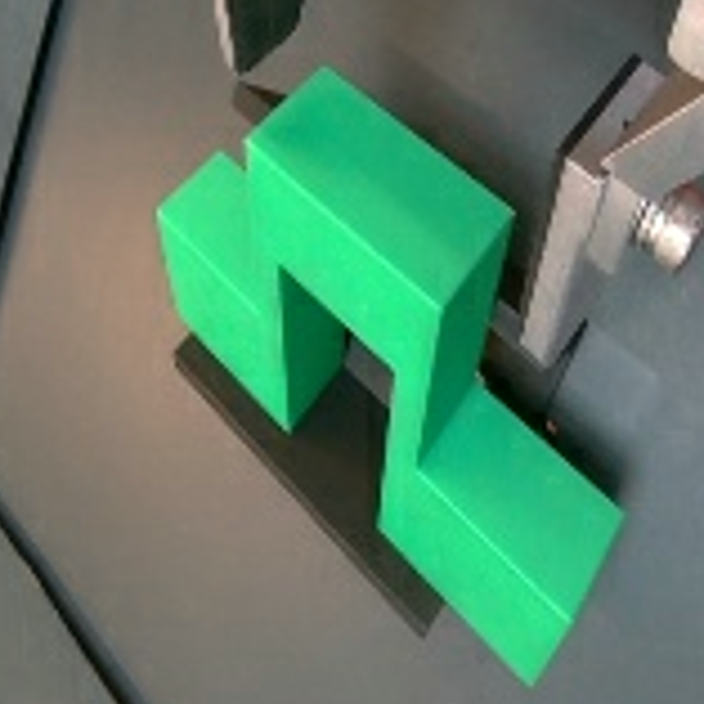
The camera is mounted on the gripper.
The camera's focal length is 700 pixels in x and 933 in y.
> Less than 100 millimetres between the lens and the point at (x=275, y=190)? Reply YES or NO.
NO
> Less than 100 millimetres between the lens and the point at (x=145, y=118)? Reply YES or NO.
NO
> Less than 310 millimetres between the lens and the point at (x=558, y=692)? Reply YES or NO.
YES
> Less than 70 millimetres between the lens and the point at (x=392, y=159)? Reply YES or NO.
NO
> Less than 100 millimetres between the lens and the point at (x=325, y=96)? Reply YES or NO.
NO
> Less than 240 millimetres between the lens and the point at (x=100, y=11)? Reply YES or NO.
NO
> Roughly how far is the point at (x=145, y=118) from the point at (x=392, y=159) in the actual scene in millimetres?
approximately 179 millimetres
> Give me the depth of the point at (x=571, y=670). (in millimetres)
approximately 240 millimetres
